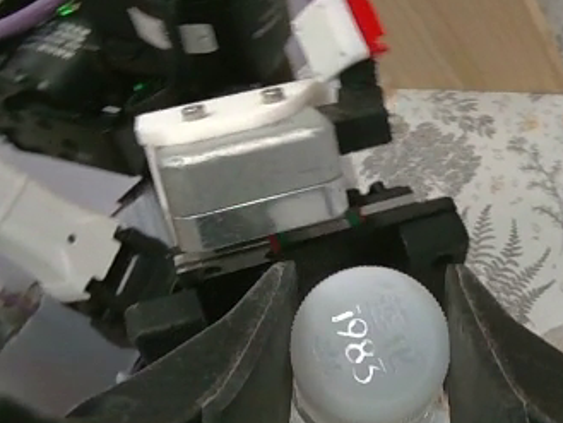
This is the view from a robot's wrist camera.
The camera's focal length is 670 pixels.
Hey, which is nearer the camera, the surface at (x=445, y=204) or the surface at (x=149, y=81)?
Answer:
The surface at (x=445, y=204).
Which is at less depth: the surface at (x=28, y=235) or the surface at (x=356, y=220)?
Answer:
The surface at (x=356, y=220).
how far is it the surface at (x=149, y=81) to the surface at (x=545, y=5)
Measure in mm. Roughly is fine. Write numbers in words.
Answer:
Four hundred ninety-five millimetres.
